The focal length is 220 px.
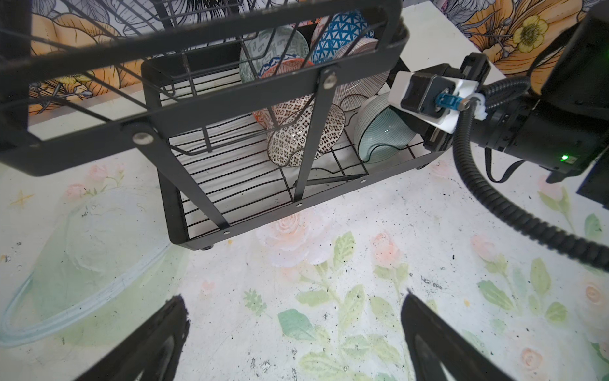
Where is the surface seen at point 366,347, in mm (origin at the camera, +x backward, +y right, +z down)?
(-293, 79, 189)

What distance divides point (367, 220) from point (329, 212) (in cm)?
6.1

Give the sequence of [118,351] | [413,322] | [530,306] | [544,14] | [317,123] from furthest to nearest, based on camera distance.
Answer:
[544,14] > [530,306] > [317,123] > [413,322] > [118,351]

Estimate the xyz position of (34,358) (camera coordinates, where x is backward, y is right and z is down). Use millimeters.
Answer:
(-247, -317, 185)

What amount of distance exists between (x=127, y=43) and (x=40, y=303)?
1.252ft

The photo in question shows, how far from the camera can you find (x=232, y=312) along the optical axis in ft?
0.94

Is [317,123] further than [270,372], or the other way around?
[270,372]

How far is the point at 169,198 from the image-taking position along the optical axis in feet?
0.89

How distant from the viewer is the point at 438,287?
329 millimetres

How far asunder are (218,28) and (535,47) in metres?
0.71

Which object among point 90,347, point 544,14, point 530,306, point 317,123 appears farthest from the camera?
point 544,14

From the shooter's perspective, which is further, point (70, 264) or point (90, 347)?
point (70, 264)

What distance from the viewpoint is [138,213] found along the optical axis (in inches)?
12.36

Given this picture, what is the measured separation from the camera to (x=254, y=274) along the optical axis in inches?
12.03

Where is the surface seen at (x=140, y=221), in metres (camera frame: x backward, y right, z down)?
(-0.310, -0.240, 0.043)

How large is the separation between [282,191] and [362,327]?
0.673 feet

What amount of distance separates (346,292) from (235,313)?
151mm

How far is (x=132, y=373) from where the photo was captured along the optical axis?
6.1 cm

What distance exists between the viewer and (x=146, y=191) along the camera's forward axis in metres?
0.33

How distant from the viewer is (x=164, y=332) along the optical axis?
7.6 centimetres

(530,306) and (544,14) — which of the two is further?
(544,14)

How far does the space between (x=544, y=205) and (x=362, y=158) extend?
325 mm

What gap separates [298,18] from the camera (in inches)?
3.33
